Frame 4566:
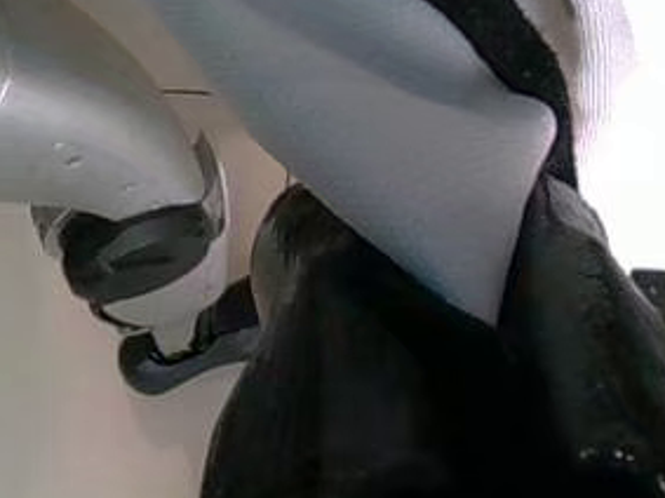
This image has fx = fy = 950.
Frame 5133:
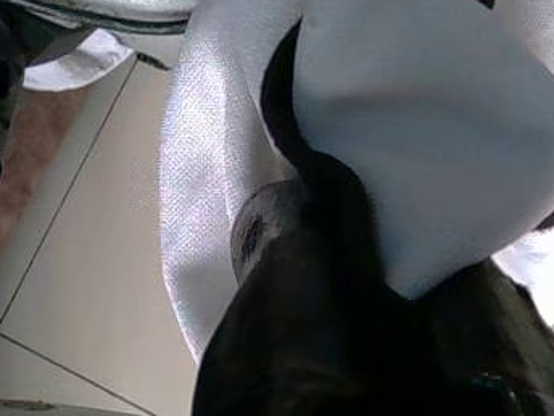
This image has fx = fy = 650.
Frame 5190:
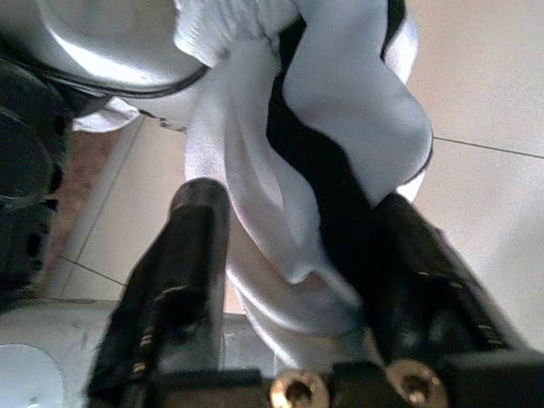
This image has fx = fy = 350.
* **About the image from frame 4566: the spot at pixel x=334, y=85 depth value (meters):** 0.070
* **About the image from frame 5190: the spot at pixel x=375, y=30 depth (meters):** 0.088
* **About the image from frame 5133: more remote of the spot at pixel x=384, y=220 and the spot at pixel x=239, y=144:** spot at pixel x=239, y=144
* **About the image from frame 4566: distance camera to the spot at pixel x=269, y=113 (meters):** 0.072
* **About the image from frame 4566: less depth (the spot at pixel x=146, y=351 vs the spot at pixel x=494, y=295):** spot at pixel x=494, y=295
